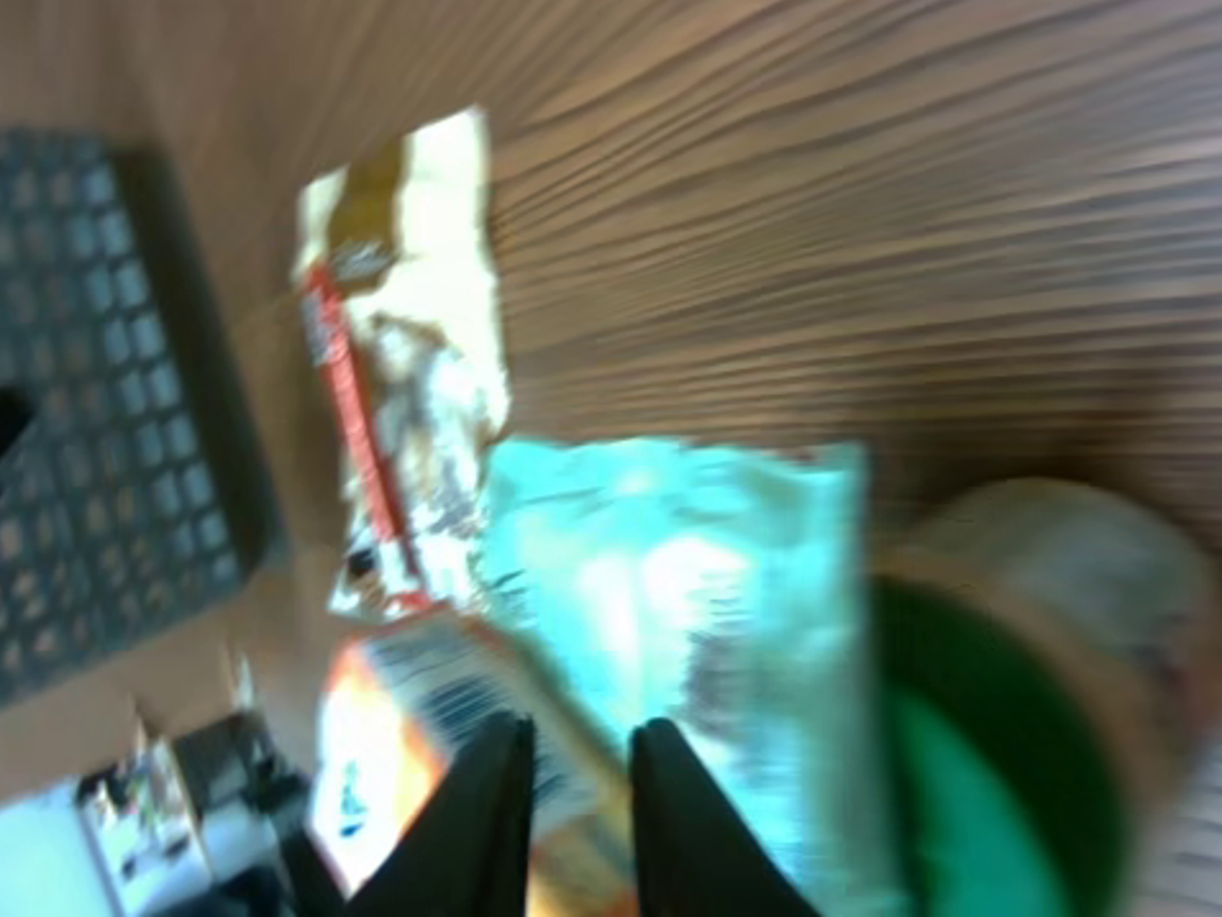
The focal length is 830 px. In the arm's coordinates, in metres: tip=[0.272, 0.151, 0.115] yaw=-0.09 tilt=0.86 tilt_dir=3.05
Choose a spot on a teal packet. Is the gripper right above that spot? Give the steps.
Teal packet: at (675, 549)
Going straight down, the gripper lands at: (737, 663)
Gap right in the image ≈ -0.014 m
Gap up in the image ≈ 0.011 m
Image right, in the arm's axes = (cos(yaw), sin(yaw)) = (cos(-0.09), sin(-0.09)) = (0.996, -0.090)
Image up, in the arm's axes = (-sin(yaw), cos(yaw)) = (0.090, 0.996)
Move = gap right · image right + gap up · image up = -0.014 · (0.996, -0.090) + 0.011 · (0.090, 0.996) = (-0.013, 0.012) m
Target = tip + move = (0.272, 0.151) + (-0.013, 0.012) = (0.259, 0.163) m
Length of the move = √((-0.013)² + 0.012²) = 0.018 m
Lined up (within 0.02 m)? 0.018 < 0.02, so yes
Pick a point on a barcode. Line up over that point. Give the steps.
Barcode: at (462, 700)
Going straight down, the gripper lands at: (737, 663)
Gap right in the image ≈ -0.043 m
Gap up in the image ≈ -0.025 m
Image right, in the arm's axes = (cos(yaw), sin(yaw)) = (cos(-0.09), sin(-0.09)) = (0.996, -0.090)
Image up, in the arm's axes = (-sin(yaw), cos(yaw)) = (0.090, 0.996)
Move = gap right · image right + gap up · image up = -0.043 · (0.996, -0.090) + (-0.025) · (0.090, 0.996) = (-0.045, -0.021) m
Target = tip + move = (0.272, 0.151) + (-0.045, -0.021) = (0.227, 0.130) m
Length of the move = √((-0.045)² + (-0.021)²) = 0.050 m
Already lined up (within 0.02 m)? 0.050 ≥ 0.02, so no
